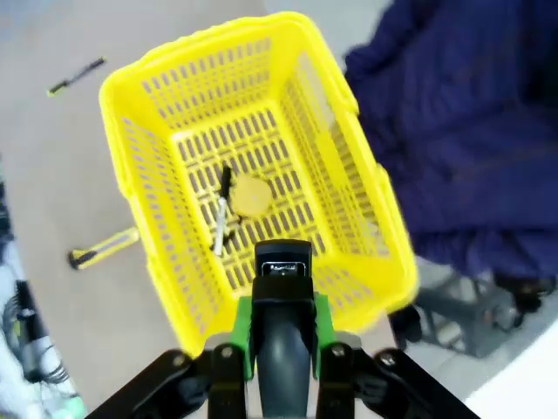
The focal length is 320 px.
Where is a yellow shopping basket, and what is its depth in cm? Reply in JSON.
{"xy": [248, 93], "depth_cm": 45.1}
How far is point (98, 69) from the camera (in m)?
0.472
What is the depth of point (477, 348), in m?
1.079
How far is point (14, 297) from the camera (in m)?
0.563
